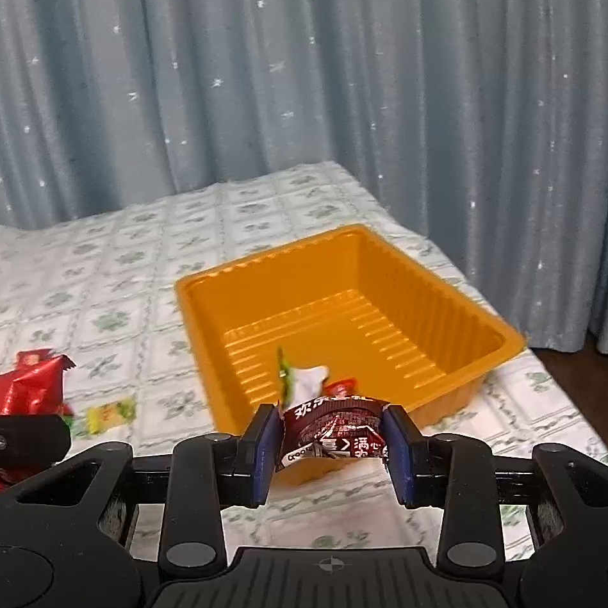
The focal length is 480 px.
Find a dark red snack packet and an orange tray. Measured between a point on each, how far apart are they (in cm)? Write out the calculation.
Dark red snack packet: at (326, 426), depth ≈ 13.2 cm
Orange tray: at (340, 299), depth ≈ 52.6 cm
Gap across the image ≈ 4.0 cm
Depth gap = 52.6 - 13.2 = 39.4 cm
Total distance = √(gap across the image² + depth gap²) = √(4.0² + 39.4²) = 39.6 cm
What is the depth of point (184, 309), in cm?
43.0
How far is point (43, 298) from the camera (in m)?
0.618
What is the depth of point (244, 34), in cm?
85.6
